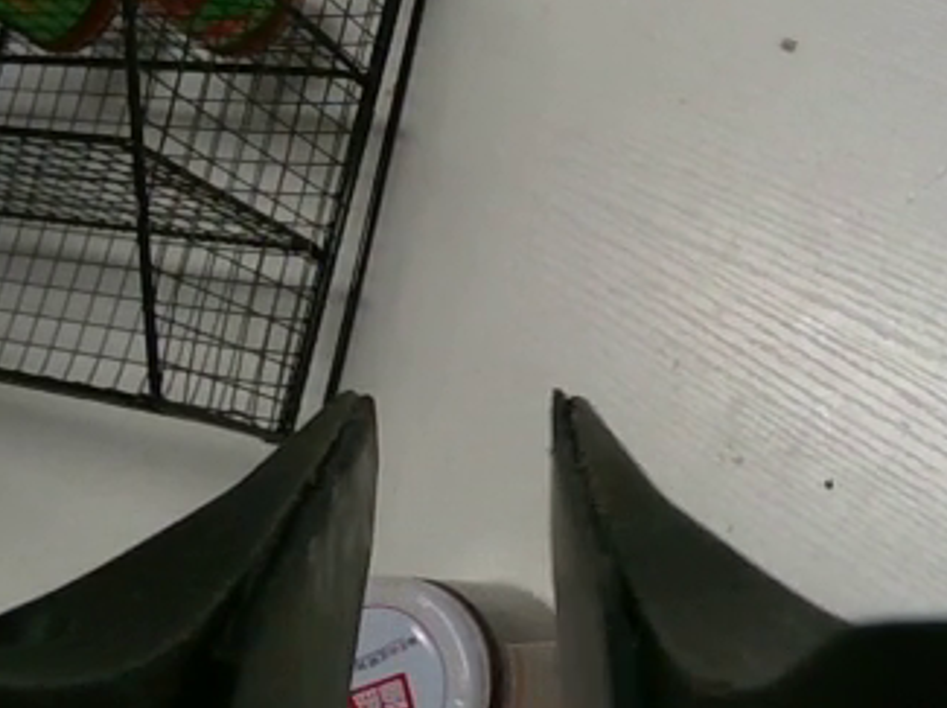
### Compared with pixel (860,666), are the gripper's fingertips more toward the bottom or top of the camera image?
Top

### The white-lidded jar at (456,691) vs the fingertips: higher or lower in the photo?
Lower

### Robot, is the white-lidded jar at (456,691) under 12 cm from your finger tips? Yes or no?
No

